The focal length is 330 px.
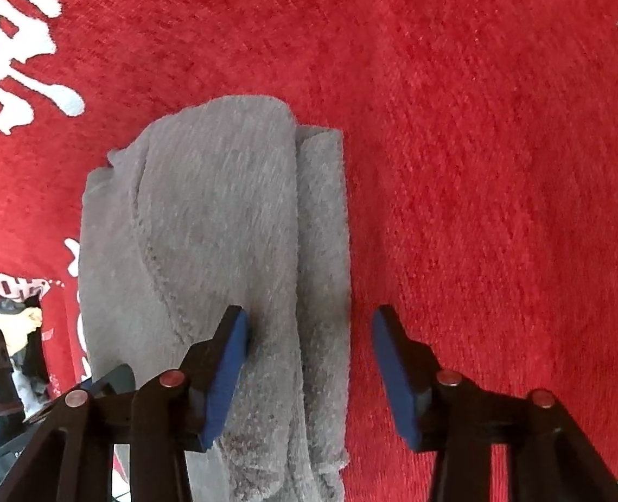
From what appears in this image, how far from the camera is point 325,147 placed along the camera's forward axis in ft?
0.458

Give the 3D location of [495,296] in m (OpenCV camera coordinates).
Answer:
(0.072, 0.018, 0.115)

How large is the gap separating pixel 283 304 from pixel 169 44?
0.512 ft

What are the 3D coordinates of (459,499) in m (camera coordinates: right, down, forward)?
(0.027, 0.046, 0.043)

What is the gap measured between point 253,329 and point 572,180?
0.136 metres

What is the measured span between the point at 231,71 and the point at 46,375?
1.192 metres

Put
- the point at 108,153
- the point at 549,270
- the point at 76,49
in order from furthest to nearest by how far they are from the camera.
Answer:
the point at 108,153, the point at 76,49, the point at 549,270

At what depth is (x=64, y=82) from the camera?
0.494 ft

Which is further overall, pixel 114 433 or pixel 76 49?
pixel 76 49

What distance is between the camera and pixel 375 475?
0.132 meters

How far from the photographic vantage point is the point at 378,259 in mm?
136

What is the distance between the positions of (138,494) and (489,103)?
0.537ft

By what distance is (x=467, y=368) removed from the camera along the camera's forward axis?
0.117 m

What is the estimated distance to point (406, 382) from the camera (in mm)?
80

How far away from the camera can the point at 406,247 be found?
130 millimetres

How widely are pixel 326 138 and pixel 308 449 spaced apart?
0.135 metres

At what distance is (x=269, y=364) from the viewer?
0.396 ft

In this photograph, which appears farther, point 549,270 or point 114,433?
point 549,270

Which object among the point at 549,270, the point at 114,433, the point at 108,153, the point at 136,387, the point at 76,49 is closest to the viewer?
the point at 114,433

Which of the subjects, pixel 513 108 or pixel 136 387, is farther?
pixel 136 387

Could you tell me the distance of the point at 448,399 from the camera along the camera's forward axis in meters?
0.071

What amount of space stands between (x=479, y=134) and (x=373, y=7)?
3.05 inches

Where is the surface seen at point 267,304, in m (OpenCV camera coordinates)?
(-0.016, 0.020, 0.126)
